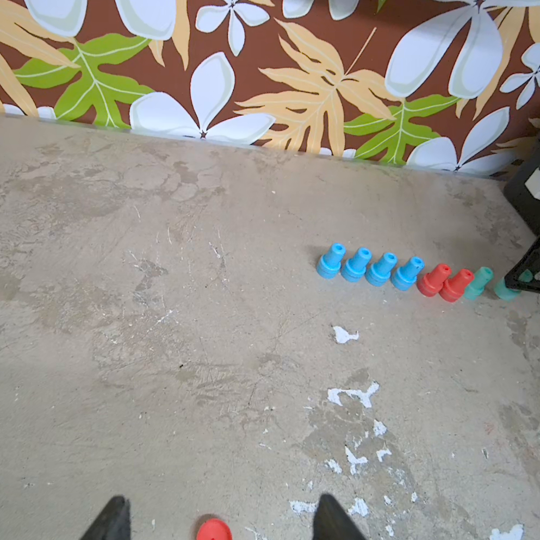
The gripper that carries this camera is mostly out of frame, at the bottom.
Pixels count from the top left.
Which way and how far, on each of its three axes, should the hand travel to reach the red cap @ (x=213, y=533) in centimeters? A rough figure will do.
left by 1, down by 17, forward by 11
